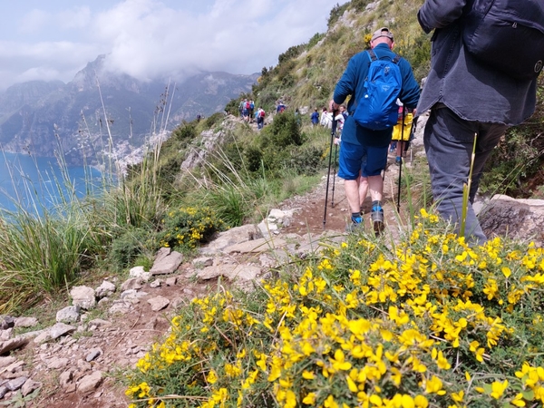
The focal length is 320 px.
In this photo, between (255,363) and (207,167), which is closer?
(255,363)

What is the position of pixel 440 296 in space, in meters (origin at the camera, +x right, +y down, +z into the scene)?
(0.58, 0.32, 1.10)

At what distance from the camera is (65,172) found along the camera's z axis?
149 inches

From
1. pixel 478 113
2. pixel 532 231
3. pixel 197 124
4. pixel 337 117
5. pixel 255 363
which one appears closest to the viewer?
pixel 255 363

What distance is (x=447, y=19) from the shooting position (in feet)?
5.17

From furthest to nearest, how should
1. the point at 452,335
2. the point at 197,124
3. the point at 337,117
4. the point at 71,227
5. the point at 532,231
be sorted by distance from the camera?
the point at 197,124
the point at 337,117
the point at 71,227
the point at 532,231
the point at 452,335

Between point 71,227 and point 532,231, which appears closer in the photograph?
point 532,231

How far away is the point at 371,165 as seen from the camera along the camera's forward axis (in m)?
2.91

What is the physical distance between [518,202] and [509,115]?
1303mm

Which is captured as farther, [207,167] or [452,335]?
[207,167]

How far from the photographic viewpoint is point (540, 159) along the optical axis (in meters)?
3.55

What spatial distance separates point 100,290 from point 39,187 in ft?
5.14

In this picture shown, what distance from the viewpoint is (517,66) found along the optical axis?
1.54 m

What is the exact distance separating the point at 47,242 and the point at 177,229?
1.20 metres

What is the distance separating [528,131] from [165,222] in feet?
13.7

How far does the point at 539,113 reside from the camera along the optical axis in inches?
137

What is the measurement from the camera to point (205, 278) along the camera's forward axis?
2766 mm

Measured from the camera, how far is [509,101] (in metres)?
1.65

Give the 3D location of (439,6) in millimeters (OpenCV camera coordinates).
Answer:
(811, -957, 1560)

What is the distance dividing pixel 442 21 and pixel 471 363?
1.55m

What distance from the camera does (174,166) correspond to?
6098 millimetres

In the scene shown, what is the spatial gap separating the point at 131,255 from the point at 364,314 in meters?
2.93

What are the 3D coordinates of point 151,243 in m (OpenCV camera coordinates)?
(-1.31, 0.43, 3.51)
